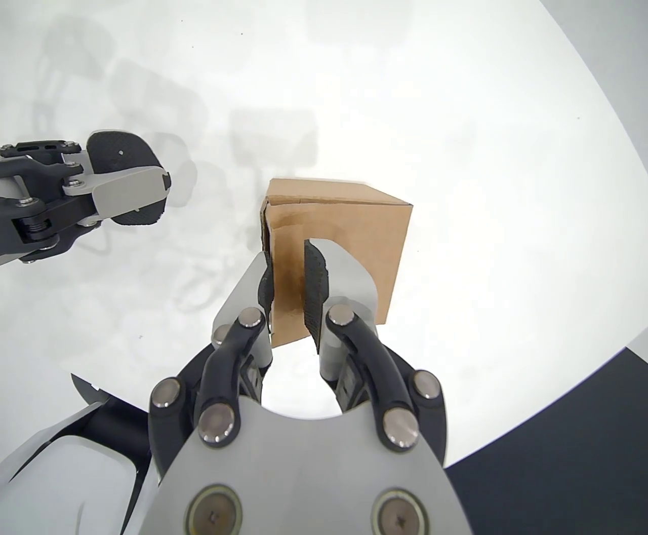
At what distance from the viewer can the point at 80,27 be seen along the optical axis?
0.161 m

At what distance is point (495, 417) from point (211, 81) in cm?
52.6

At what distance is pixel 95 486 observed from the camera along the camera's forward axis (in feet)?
1.019

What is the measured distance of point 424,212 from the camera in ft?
0.704

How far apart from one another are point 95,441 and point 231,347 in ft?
1.684

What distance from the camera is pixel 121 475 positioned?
0.341m

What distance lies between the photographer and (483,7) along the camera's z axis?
153 mm

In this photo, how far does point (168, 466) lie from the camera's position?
0.180 feet

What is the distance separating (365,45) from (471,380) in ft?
1.239

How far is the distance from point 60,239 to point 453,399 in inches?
16.66

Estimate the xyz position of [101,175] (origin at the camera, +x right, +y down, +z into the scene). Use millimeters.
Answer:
(-117, -45, 130)

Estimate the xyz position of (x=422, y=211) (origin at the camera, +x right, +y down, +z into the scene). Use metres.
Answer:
(0.099, -0.041, 0.214)

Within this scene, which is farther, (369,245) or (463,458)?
(463,458)

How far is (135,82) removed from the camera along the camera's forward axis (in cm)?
17.8

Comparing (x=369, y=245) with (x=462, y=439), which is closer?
(x=369, y=245)

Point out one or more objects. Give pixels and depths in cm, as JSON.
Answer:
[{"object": "carton", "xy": [349, 227], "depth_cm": 12.2}]

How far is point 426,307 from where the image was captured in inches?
10.02

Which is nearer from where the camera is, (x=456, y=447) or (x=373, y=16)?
(x=373, y=16)
